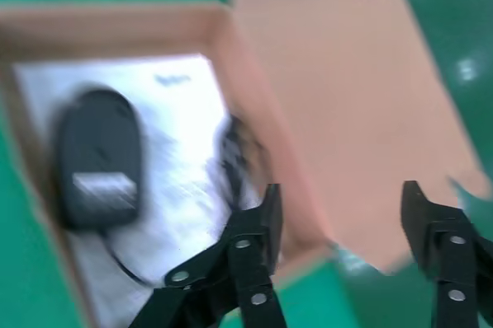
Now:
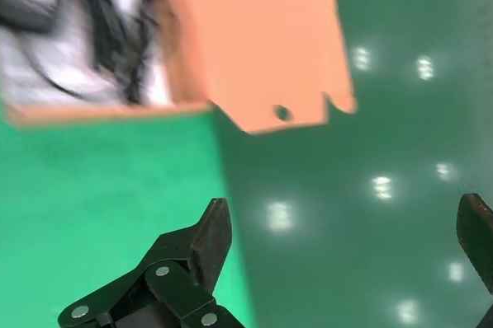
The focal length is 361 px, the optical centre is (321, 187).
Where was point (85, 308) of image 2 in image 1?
on the gripper
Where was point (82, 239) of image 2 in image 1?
out of view
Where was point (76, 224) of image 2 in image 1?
out of view
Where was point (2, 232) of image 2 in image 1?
out of view
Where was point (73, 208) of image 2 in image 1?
out of view
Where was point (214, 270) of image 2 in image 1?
on the gripper
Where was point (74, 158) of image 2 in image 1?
out of view
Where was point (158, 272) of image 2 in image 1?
on the gripper
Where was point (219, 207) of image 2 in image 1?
on the gripper
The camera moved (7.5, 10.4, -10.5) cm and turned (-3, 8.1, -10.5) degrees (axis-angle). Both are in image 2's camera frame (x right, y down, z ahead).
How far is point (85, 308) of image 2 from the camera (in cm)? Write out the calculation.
In image 1: it moves with the camera, so can't triangulate
Estimated depth ~ 8.8 cm
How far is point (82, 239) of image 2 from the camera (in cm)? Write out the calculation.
In image 1: out of view, so can't triangulate
Estimated depth ~ 35.9 cm
